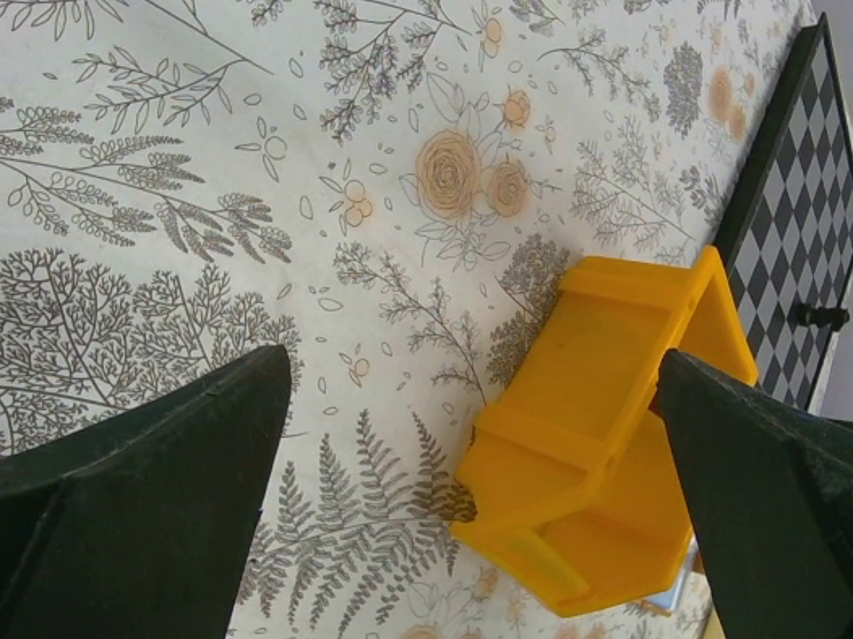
Horizontally in the image, which side of the fern-printed table cover seen at 328,127 is the gripper on? Answer: right
Judging by the camera view, is the yellow plastic bin seen at 566,471 within 0.09 m of the gripper's fingertips, straight-line? Yes or no? Answer: no
In the image, should the yellow plastic bin seen at 566,471 move up or down to reach the fern-printed table cover seen at 328,127? Answer: up
Would the fingertips move past the fern-printed table cover seen at 328,127 with the gripper advancing 0.05 m? Yes or no? Answer: no
